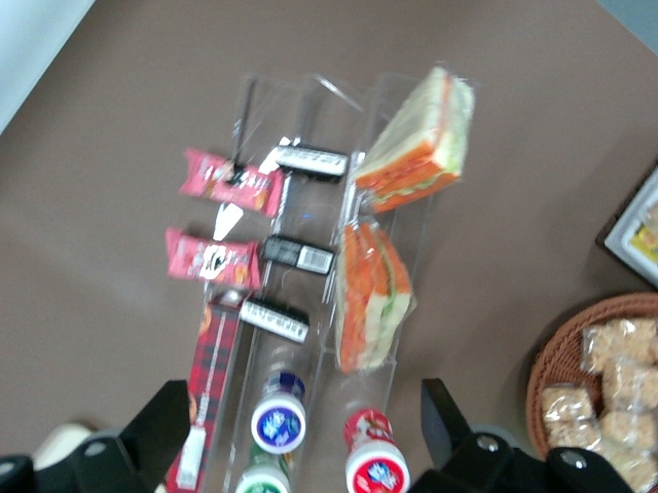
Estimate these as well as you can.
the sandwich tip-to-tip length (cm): 15.2
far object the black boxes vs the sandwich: black boxes
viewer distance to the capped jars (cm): 39.6
